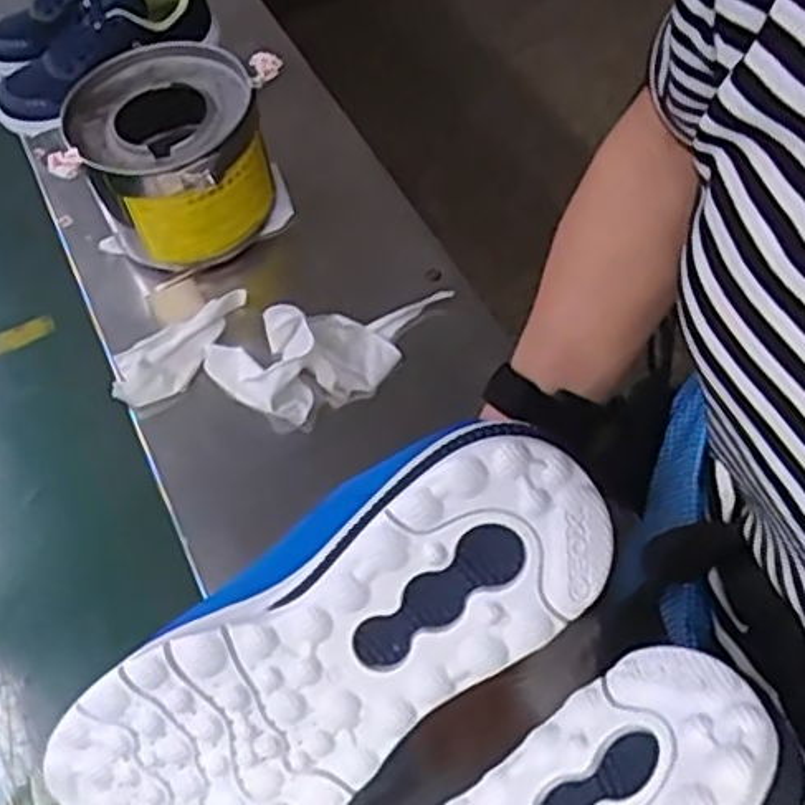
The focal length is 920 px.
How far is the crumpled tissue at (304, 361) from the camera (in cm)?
66.4
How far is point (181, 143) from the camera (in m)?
0.654
